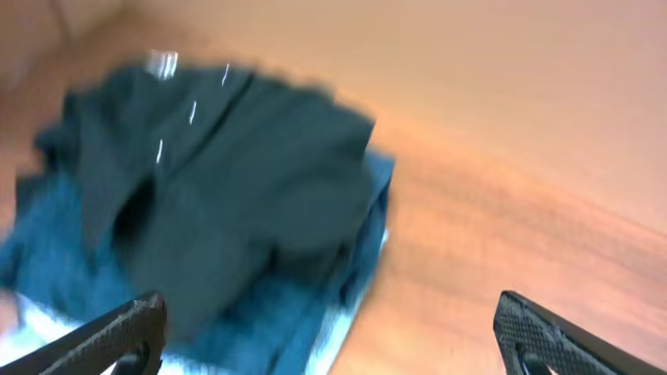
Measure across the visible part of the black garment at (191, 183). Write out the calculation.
True size ~ 23.0 cm
Edge pixels: (82, 235), (349, 110)
Size in the image = sqrt((349 - 82)**2 + (235 - 110)**2) = 295 px
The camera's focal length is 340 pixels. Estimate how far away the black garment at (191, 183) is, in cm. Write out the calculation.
Distance from the camera = focal length * true size / size in the image = 340 * 23.0 / 295 = 26.5 cm
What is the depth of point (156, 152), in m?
0.248
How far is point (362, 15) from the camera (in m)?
0.419
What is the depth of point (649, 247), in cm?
51.4
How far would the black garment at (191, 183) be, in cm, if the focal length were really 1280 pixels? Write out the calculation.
Distance from the camera = focal length * true size / size in the image = 1280 * 23.0 / 295 = 99.8 cm
